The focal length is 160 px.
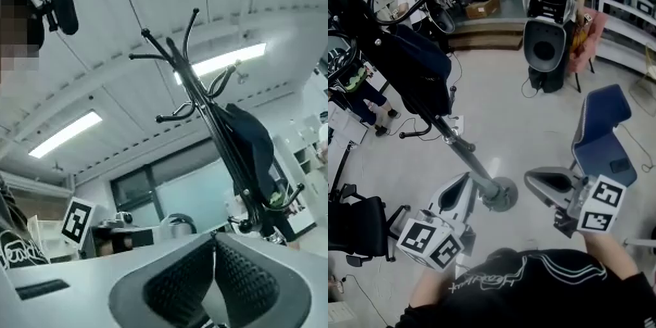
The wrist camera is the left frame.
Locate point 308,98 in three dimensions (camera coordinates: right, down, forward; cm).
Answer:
(316.1, -151.4, 259.0)

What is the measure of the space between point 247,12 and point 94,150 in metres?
3.319

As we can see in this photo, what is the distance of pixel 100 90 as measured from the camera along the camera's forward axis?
6.695 feet

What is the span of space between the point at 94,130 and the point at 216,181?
2464 mm

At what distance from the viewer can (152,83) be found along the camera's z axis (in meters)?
2.140

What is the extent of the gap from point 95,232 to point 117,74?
1858mm

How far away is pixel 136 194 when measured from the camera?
12.308 feet

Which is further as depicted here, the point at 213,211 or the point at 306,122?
the point at 213,211

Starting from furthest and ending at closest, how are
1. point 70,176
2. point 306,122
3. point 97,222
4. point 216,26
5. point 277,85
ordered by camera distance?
point 70,176 → point 277,85 → point 306,122 → point 216,26 → point 97,222

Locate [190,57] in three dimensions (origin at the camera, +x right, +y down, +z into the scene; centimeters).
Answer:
(27.4, -136.8, 185.5)

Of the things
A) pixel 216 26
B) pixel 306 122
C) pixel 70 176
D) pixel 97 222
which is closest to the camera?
pixel 97 222

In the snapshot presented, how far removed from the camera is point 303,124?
7.021 feet

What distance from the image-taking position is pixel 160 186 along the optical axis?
3636 millimetres

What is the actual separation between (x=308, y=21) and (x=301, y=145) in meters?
2.016

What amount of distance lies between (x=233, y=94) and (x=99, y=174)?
3.277 m

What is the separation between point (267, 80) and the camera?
2.539 m

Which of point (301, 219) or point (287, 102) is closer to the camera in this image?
point (301, 219)

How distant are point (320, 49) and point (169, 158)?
391.5 cm

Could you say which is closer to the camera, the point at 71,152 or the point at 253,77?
the point at 253,77

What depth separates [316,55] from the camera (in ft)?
5.910

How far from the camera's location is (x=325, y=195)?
1794 millimetres

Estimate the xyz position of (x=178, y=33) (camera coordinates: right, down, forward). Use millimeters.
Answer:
(77, -1423, 1511)

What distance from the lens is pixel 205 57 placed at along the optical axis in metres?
1.884
